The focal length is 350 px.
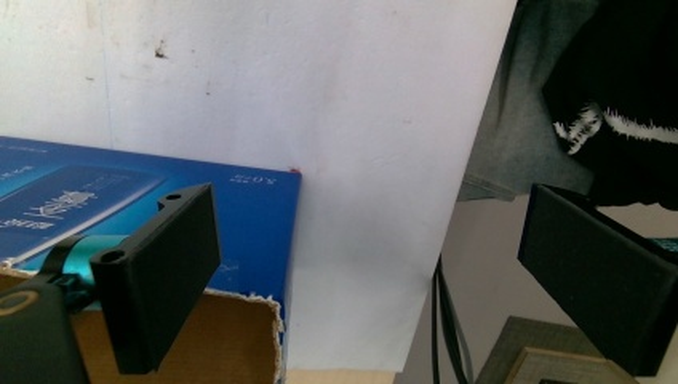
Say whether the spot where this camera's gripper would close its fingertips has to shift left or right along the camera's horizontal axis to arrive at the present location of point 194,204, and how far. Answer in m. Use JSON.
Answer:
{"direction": "left", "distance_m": 0.046}

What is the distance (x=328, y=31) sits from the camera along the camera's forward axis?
0.26m

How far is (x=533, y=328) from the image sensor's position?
1408mm

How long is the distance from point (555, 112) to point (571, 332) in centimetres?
142.8

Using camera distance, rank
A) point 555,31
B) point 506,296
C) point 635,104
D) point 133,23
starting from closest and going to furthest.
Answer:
point 133,23 < point 635,104 < point 555,31 < point 506,296

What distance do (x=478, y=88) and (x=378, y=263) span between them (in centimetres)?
18.2

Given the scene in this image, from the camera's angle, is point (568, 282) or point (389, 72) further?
point (389, 72)

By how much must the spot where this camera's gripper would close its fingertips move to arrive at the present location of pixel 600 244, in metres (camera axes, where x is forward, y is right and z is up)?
(-0.040, 0.046, -0.004)

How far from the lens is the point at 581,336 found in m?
1.44

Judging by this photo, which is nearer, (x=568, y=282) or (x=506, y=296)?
(x=568, y=282)

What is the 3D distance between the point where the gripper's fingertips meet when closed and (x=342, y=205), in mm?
204

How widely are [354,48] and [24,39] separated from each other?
0.24 m

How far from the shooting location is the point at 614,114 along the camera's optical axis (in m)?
0.35

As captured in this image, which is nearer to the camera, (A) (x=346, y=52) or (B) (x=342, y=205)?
(A) (x=346, y=52)

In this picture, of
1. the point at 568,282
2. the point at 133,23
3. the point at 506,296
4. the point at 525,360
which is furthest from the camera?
the point at 525,360

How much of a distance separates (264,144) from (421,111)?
0.13 m

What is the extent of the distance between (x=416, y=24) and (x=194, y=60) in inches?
6.73

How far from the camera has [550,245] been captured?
0.09 metres

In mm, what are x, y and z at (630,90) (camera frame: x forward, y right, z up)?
(338, 287, 100)

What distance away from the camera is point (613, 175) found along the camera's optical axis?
0.40 metres

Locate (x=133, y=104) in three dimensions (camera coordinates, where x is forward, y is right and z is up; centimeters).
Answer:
(27.4, -16.3, 6.9)

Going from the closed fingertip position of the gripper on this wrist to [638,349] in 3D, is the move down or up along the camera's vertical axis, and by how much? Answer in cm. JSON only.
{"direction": "down", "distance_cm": 2.2}

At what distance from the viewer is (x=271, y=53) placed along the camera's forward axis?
264mm

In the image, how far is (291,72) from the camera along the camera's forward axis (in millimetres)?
271

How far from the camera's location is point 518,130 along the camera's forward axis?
0.41 metres

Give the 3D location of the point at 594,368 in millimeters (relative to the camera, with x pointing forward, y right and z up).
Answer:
(1516, 1122, -777)

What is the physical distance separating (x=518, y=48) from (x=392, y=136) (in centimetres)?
23.2
